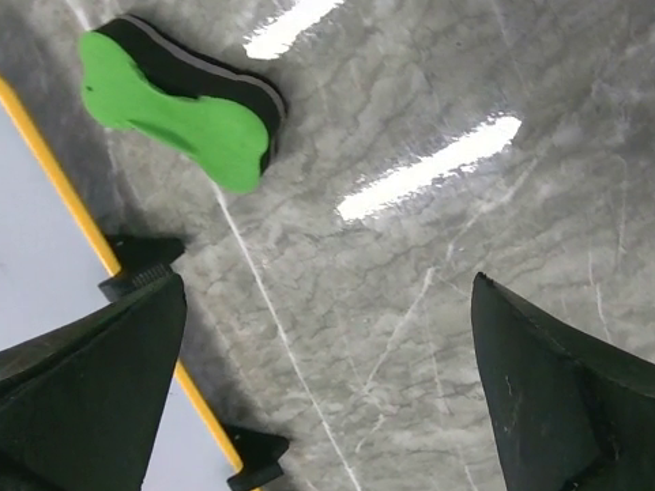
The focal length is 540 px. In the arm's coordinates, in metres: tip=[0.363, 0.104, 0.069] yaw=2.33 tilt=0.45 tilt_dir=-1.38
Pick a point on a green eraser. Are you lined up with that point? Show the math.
Green eraser: pixel (219, 113)
Going straight down, the gripper lands at: (390, 187)
Error right in the image ≈ -0.052 m
Error up in the image ≈ 0.030 m
Image right, in the arm's axes = (cos(yaw), sin(yaw)) = (cos(2.33), sin(2.33)) = (-0.688, 0.725)
Image up, in the arm's axes = (-sin(yaw), cos(yaw)) = (-0.725, -0.688)
Move = error right × image right + error up × image up = -0.052 × (-0.688, 0.725) + 0.030 × (-0.725, -0.688) = (0.014, -0.058) m
New position = tip + move = (0.363, 0.104) + (0.014, -0.058) = (0.377, 0.046) m
Length of the move = √(0.014² + (-0.058)²) = 0.060 m
Lined up (within 0.02 m)? 0.060 ≥ 0.02, so no
